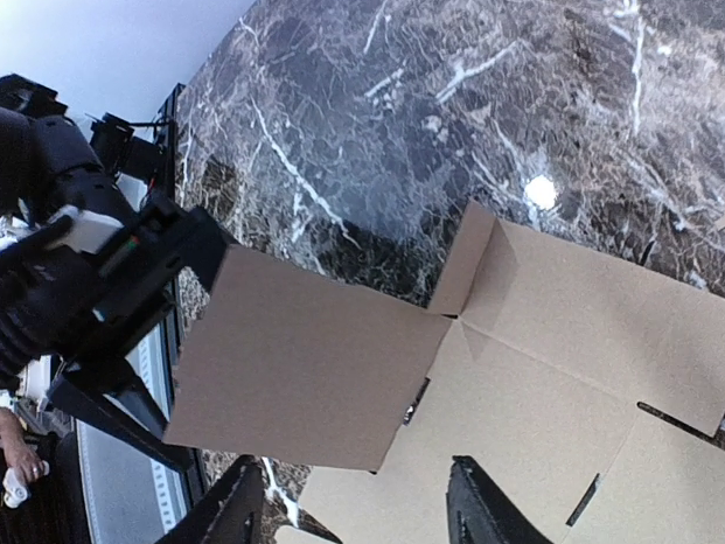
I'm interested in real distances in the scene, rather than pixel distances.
how far apart the spot at pixel (499,88) and the spot at pixel (567,507)
Tell me briefly. Around 0.242 m, point to point.
Any idea how far the spot at pixel (550,174) is from the spot at pixel (584,56)? Tell me briefly. I get 0.084 m.
Between the spot at pixel (499,88) and the spot at pixel (567,507), what's closest to the camera? Tell me briefly. The closer one is the spot at pixel (567,507).
Along the viewing direction, how far away is the spot at pixel (584,56)? Tell me briefly. 0.193 m or so.
Determine whether the spot at pixel (550,174) or the spot at pixel (210,302) is closer to the camera. Tell me briefly. The spot at pixel (210,302), it seems.
How far is the spot at pixel (521,151) from where the picture was taken? Tell me briefly. It's about 0.211 m away.
